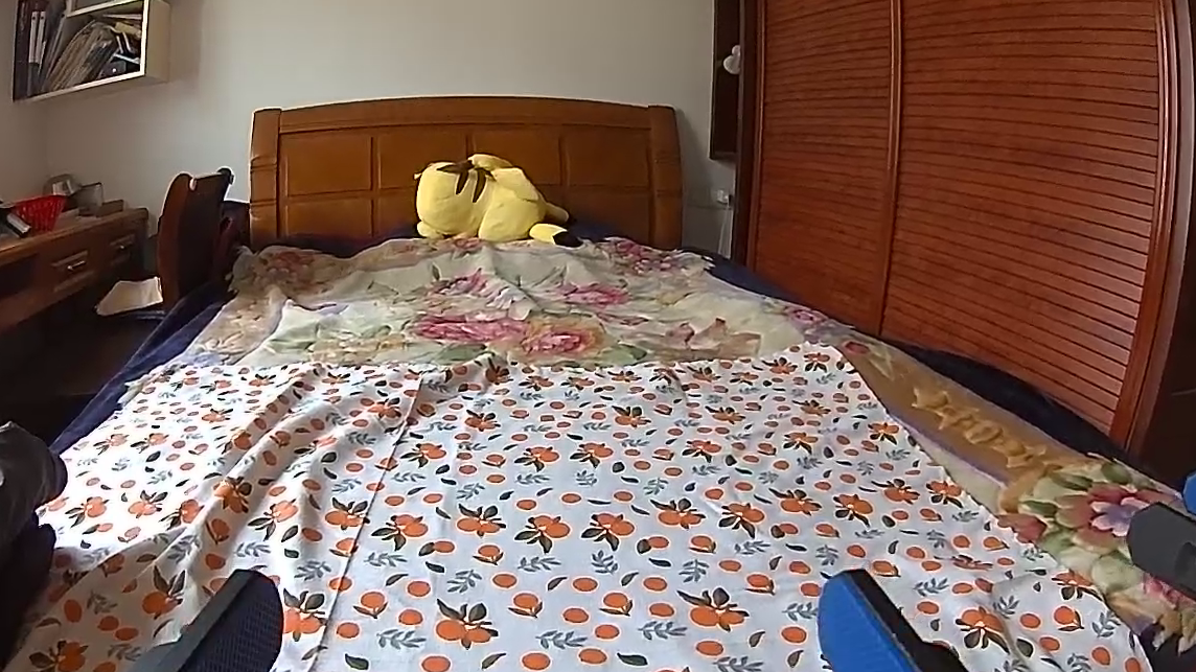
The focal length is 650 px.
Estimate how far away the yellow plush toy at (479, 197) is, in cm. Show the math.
Real span ≈ 39.2 cm
Endpoints: (416, 197), (544, 199)
Apparent span = √((544 - 416)² + (199 - 197)²) = 128 px
Distance = focal length × real span / apparent span = 650 × 39.2 / 128 = 199.1 cm
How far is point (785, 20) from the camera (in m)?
1.54
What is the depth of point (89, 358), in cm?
123.9
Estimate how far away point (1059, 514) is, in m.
0.54
